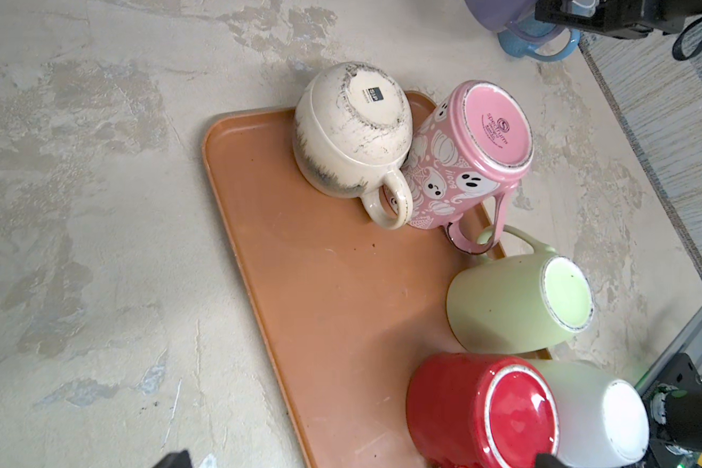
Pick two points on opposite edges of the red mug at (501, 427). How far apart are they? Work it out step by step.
Actual span ≈ 11.0 cm
Edge pixels: (421, 454), (556, 409)
Apparent span = √((556 − 421)² + (454 − 409)²) = 142 px
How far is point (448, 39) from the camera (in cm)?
48.5
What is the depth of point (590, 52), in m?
0.66
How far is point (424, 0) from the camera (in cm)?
48.8
